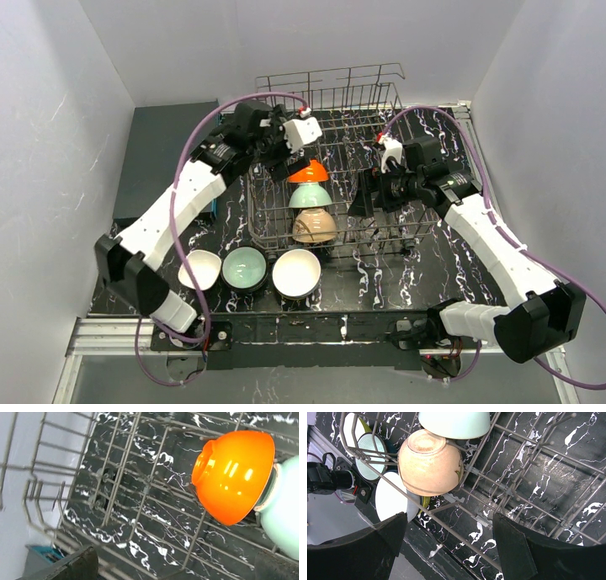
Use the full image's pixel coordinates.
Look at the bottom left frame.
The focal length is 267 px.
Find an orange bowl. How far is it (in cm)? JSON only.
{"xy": [234, 476], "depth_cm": 27.1}
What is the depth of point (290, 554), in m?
0.28
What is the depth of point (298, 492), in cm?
24.5
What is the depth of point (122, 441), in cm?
50.2
